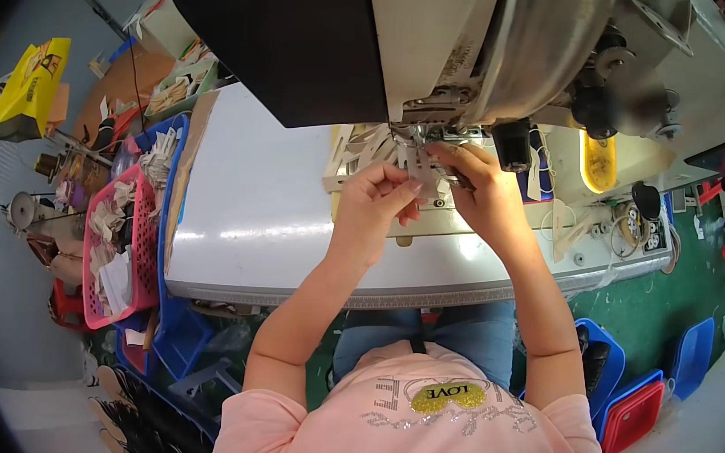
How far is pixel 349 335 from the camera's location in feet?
1.833

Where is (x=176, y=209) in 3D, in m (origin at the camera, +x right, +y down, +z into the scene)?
(-0.426, -0.037, 0.518)

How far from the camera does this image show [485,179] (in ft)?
0.699

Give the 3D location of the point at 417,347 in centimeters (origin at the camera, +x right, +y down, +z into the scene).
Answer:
(9.4, 21.0, 43.4)

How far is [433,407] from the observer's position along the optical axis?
0.231m

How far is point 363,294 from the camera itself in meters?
0.430

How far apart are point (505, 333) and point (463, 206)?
1.273 feet

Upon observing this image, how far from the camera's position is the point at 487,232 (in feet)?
0.778

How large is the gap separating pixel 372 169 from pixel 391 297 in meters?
0.235

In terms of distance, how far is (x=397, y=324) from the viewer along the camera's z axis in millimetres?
547

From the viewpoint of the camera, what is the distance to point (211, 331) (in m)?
1.141

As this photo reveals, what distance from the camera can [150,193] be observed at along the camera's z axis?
0.588 meters

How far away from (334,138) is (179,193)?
38.4 cm

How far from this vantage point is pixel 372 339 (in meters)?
0.504

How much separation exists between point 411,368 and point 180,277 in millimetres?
489

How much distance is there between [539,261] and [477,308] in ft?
0.995

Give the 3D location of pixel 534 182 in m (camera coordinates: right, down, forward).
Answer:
(0.287, -0.073, 0.388)

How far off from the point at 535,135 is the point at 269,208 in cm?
79.1
